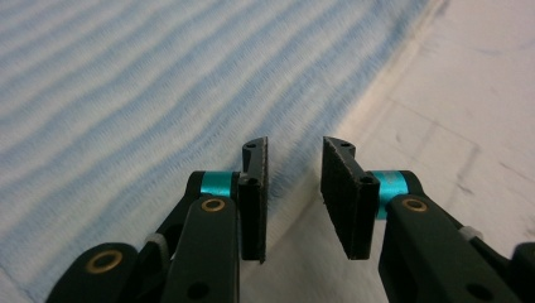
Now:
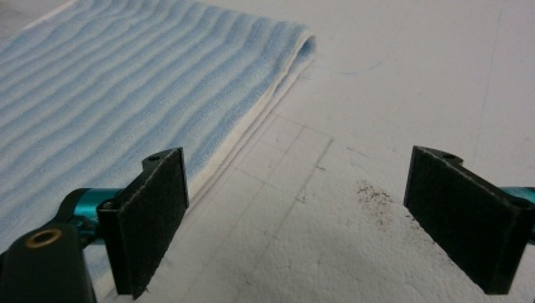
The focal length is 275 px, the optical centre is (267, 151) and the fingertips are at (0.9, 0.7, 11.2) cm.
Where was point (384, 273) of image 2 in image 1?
out of view
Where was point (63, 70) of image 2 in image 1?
[103, 2]
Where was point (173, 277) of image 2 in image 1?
out of view
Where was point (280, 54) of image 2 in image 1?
[401, 12]
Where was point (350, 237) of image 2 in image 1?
out of view
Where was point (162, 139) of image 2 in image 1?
[246, 119]
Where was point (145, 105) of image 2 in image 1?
[217, 64]
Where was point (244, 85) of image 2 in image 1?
[353, 52]
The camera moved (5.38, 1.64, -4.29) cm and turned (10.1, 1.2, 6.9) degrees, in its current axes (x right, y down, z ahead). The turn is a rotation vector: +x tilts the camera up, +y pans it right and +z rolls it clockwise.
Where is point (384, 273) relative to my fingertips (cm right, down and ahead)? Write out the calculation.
Match in image 1: out of view, so can't triangulate
Depth by eye ~ 12.0 cm
Right of the camera = (x - centre x) * depth / focal length = (384 - 267) * 12.0 / 275 = 5.1 cm
Down from the camera = (y - centre y) * depth / focal length = (273 - 151) * 12.0 / 275 = 5.3 cm
Offset = (right, down, depth) - fingertips = (5.1, 5.3, 12.0) - (0.9, 0.7, 11.2) = (4.2, 4.6, 0.8) cm
Would closing now pinch that exact spot? no
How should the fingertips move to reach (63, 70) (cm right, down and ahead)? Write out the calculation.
Match in image 1: (103, 2)
Lens distortion: small
Without the rotation = (103, 2) rotated by (-10.1, -1.2, -6.9) degrees = (94, 78)
Disparity in x = 94 - 63 = 31 px
Pixels from centre = 94 - 267 = -173 px
Depth = (focal length * move right - pixels from centre * move ahead) / disparity = (275 * 5.38 - (-173) * (-4.29)) / 31 = (1479.5 - 742.17) / 31 = 737.33 / 31 = 23.8 cm
Right of the camera ~ -17.8 cm
Down from the camera ~ -7.1 cm
Offset = (right, down, depth) - fingertips = (-17.8, -7.1, 23.8) - (0.9, 0.7, 11.2) = (-18.7, -7.8, 12.6) cm
Would closing now pinch that exact spot? no
